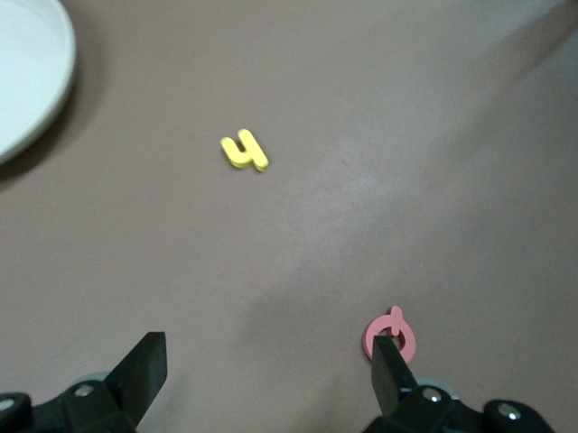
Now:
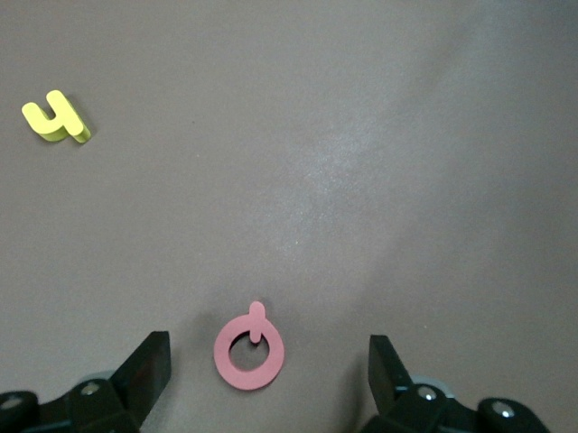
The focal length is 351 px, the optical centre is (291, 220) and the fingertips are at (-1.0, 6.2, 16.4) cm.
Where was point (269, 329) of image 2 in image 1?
[405, 327]
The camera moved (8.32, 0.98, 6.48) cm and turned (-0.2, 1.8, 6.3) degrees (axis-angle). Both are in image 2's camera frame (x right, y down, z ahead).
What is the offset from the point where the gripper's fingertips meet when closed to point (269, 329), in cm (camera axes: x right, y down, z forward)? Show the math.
Match in image 1: (405, 327)
Lens distortion: small
Without the rotation = (405, 327) rotated by (0.2, -1.8, -6.3) degrees = (404, 312)
Shift in x = 404 - 269 = 135 px
Pixels from centre = 404 - 291 = 113 px
Depth = (focal length * move right - pixels from centre * move ahead) / shift = (351 * 8.32 - 113 * 6.48) / 135 = (2920.32 - 732.24) / 135 = 2188.08 / 135 = 16.2 cm
Right of the camera = (x - centre x) * depth / focal length = (269 - 291) * 16.2 / 351 = -1.0 cm
Down from the camera = (y - centre y) * depth / focal length = (329 - 220) * 16.2 / 351 = 5.0 cm
Offset = (right, down, depth) - fingertips = (-1.0, 5.0, 16.2) - (-1.0, 6.2, 16.4) = (0.0, -1.2, -0.2) cm
Between the fingers? maybe
